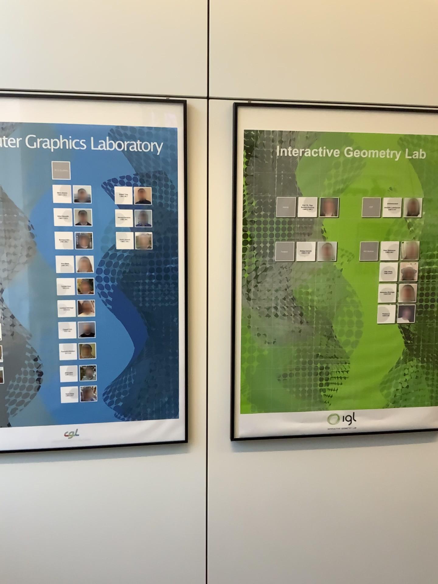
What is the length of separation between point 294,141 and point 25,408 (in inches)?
55.9

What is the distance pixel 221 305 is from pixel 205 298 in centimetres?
7

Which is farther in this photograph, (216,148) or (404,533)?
(404,533)

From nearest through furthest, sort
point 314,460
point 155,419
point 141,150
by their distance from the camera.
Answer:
point 141,150
point 155,419
point 314,460

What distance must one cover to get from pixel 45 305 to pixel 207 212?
2.26ft

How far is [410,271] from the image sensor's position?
1.93 meters

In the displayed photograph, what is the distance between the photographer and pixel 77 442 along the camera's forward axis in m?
1.87

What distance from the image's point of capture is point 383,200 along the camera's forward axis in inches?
74.5

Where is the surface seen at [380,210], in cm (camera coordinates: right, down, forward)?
(63, -29, 190)

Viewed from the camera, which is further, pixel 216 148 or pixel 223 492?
pixel 223 492

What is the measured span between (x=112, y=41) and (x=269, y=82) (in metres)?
0.58

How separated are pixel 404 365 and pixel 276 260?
27.4 inches

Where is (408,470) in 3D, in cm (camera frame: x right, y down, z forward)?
(82, 79, 209)

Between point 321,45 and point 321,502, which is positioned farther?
point 321,502

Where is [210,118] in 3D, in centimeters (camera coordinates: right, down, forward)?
(-3, -61, 179)

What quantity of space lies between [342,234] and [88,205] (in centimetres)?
96

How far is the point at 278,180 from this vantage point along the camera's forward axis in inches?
72.0

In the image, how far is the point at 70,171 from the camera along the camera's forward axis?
1729 mm

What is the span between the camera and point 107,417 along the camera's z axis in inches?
73.4

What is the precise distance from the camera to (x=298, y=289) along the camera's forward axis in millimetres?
1895

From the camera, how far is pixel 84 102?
67.6 inches

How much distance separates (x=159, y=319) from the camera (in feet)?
6.03

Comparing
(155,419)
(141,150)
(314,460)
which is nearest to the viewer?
(141,150)
